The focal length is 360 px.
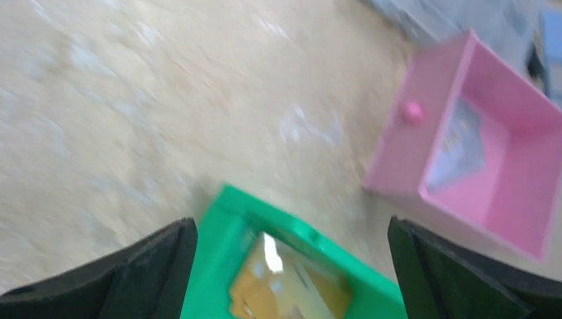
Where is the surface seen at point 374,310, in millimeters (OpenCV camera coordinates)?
(79, 126, 298)

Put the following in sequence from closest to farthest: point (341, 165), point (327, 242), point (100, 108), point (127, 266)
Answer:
point (127, 266)
point (327, 242)
point (100, 108)
point (341, 165)

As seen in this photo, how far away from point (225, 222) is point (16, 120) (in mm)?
151

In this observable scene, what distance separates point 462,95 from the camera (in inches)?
14.78

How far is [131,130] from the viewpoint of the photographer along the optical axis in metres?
0.26

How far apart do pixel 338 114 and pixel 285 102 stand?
54mm

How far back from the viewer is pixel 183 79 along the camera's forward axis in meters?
0.28

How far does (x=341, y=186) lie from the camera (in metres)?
0.33

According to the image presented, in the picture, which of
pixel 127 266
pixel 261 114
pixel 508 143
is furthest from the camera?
pixel 508 143

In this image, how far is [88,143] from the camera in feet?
0.83

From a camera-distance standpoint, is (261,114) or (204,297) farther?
(261,114)

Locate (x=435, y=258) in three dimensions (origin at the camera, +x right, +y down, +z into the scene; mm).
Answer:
(44, 28, 100)

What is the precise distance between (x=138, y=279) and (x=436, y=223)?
1.068 feet

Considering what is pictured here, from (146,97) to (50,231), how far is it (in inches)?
4.36

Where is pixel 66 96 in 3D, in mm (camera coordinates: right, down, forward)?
(-147, -43, 249)

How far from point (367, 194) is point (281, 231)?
0.13 meters

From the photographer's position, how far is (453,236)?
0.37 metres

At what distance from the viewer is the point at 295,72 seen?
0.31 meters

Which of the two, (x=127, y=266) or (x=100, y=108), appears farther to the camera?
(x=100, y=108)

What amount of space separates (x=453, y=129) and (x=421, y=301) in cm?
30.2

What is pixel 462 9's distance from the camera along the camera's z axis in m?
0.34

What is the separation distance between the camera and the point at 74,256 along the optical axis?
0.25 meters

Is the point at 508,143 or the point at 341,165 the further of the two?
the point at 508,143
